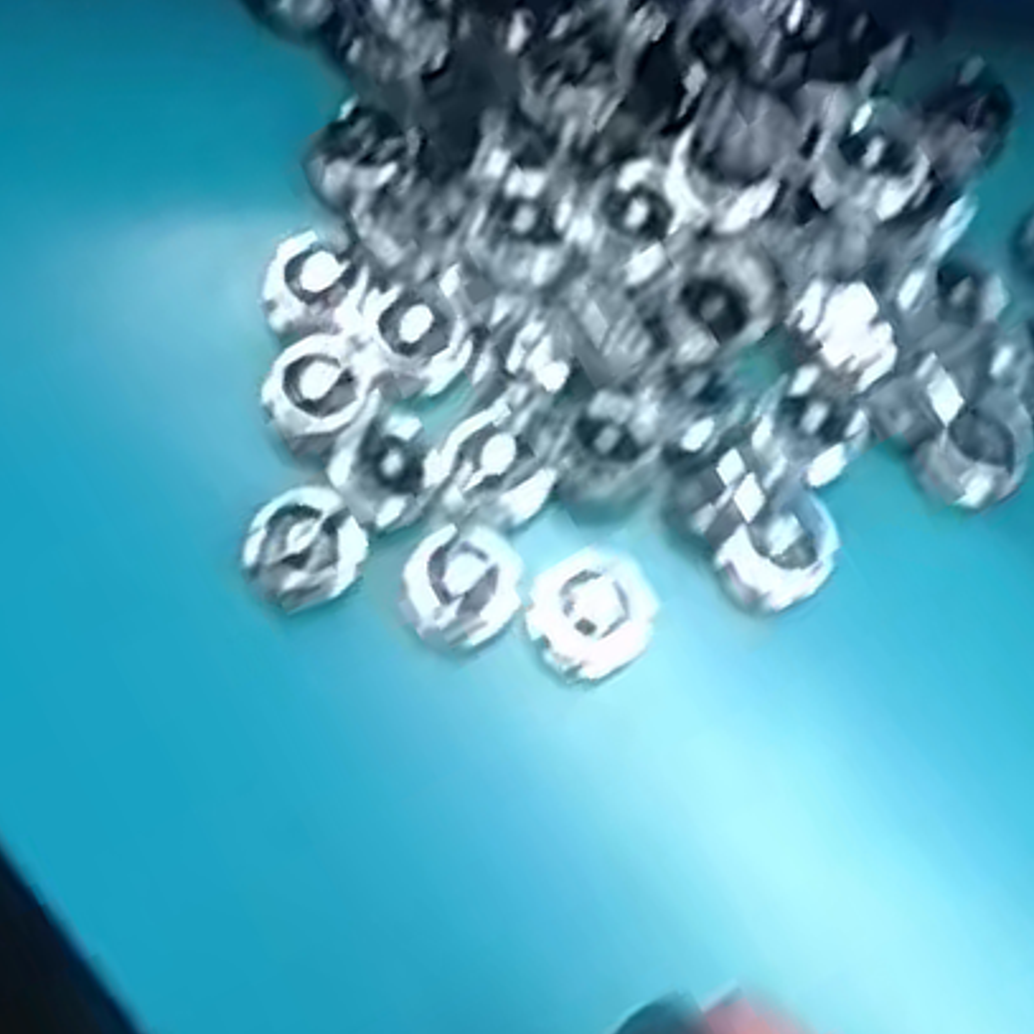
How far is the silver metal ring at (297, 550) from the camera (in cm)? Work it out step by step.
Edge pixels: (304, 486), (304, 612)
Actual span: about 2.8 cm
Apparent span = 612 - 486 = 126 px
Focal length: about 1670 px
Depth = focal length * actual span / apparent span = 1670 * 2.8 / 126 = 37.1 cm
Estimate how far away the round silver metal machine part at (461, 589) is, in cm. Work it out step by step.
Edge pixels: (463, 523), (463, 654)
Actual span: about 2.9 cm
Apparent span = 654 - 523 = 131 px
Depth = focal length * actual span / apparent span = 1670 * 2.9 / 131 = 37.0 cm
